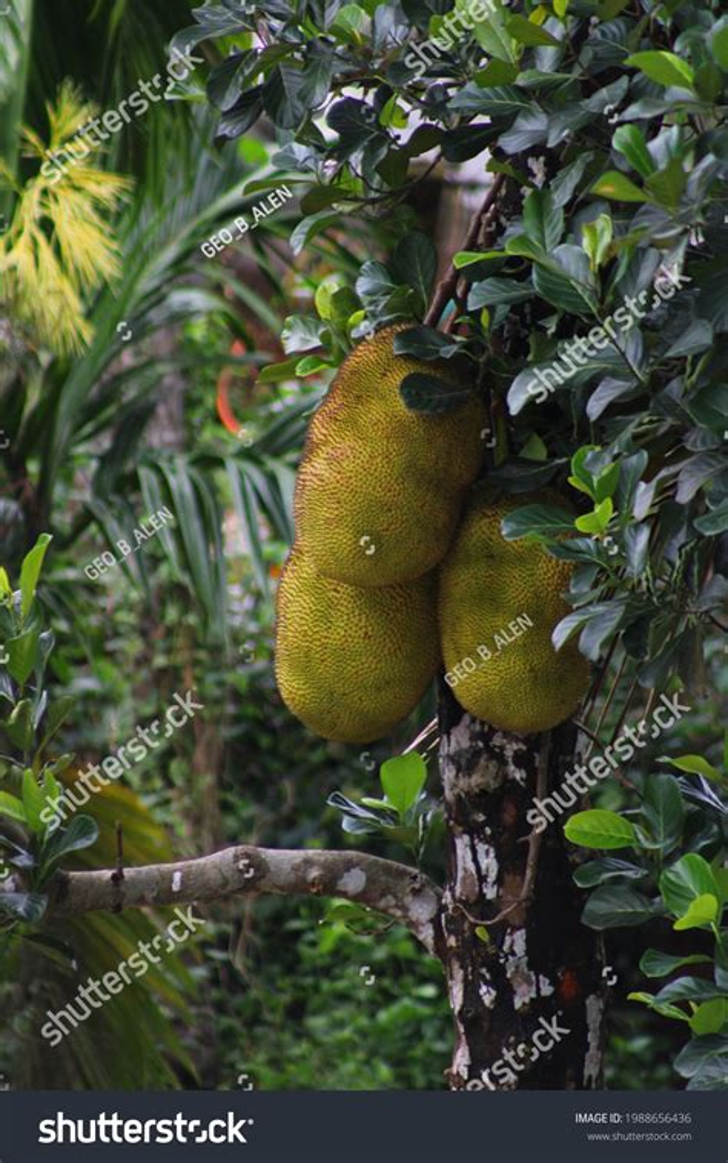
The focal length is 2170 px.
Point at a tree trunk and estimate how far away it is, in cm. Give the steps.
Position in the image: (533, 937)
Edges: (444, 689), (536, 1088)
Size in the image = √((536 − 444)² + (1088 − 689)²) = 409 px
Real size ≈ 64.5 cm
Distance from the camera = focal length × real size / size in the image = 2170 × 64.5 / 409 = 342.2 cm
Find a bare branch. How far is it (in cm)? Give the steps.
Position in the image: (255, 879)
Edges: (0, 885), (440, 891)
Size in the image = √((440 − 0)² + (891 − 885)²) = 440 px
Real size ≈ 71.2 cm
Distance from the camera = focal length × real size / size in the image = 2170 × 71.2 / 440 = 351.1 cm
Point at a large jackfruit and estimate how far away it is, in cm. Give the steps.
Position in the image: (384, 469)
Edges: (363, 583), (406, 324)
Size in the image = √((406 − 363)² + (583 − 324)²) = 263 px
Real size ≈ 40.8 cm
Distance from the camera = focal length × real size / size in the image = 2170 × 40.8 / 263 = 336.6 cm
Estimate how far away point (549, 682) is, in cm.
334.5
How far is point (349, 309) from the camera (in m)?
3.57
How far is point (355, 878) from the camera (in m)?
3.56
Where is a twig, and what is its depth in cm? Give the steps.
Position in the image: (469, 243)
Edges: (427, 326), (502, 174)
Size in the image = √((502 − 427)² + (326 − 174)²) = 169 px
Real size ≈ 26.5 cm
Distance from the camera = focal length × real size / size in the image = 2170 × 26.5 / 169 = 340.3 cm
